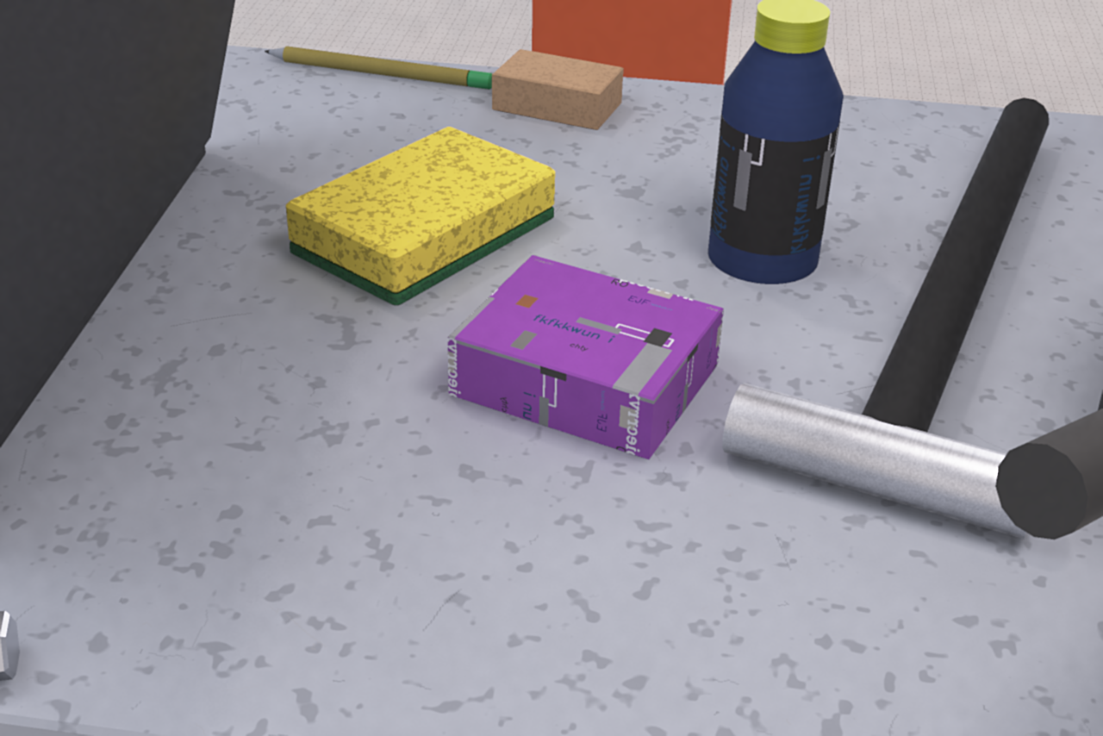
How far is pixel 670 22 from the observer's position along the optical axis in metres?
1.800

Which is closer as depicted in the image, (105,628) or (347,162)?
(105,628)

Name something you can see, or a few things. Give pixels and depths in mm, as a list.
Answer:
- box [586,354]: 537 mm
- bottle [776,148]: 598 mm

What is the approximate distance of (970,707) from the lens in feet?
1.431

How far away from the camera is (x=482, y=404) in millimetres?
556

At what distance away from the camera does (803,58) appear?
1.925ft

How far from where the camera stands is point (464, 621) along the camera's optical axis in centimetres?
46.1

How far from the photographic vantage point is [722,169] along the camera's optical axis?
62.2 centimetres

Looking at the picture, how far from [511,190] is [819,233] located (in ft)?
0.459

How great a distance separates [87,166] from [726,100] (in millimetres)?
262

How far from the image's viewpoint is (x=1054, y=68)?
273.5 centimetres

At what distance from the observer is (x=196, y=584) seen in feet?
1.550

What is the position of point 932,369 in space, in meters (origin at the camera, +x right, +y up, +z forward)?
(0.146, 0.000, 0.544)

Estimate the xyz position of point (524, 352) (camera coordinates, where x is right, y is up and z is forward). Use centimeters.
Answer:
(-1.0, 0.6, 53.7)

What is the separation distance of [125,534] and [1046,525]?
12.35 inches

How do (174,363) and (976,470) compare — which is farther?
(174,363)

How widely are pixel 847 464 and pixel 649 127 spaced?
0.312m

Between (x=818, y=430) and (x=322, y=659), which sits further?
(x=818, y=430)
